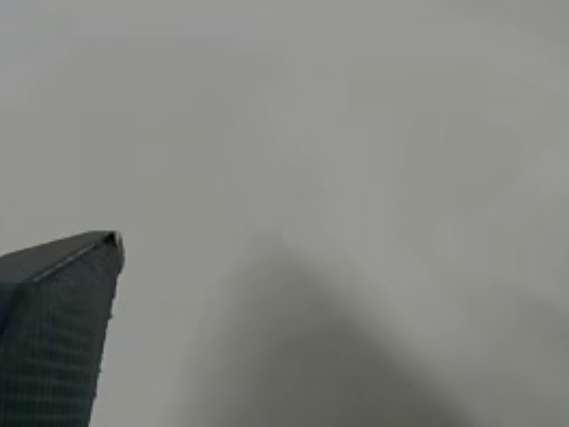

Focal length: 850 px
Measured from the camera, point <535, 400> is 111 mm away.
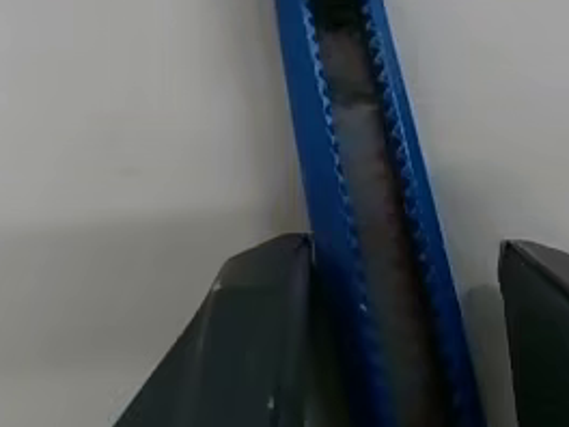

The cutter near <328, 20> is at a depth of 108 mm.
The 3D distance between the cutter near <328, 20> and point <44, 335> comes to 52 mm.
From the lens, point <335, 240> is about 97 mm away.
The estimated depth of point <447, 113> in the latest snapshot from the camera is 111 mm.
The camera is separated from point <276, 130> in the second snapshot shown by 111 mm.
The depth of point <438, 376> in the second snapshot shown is 92 mm.
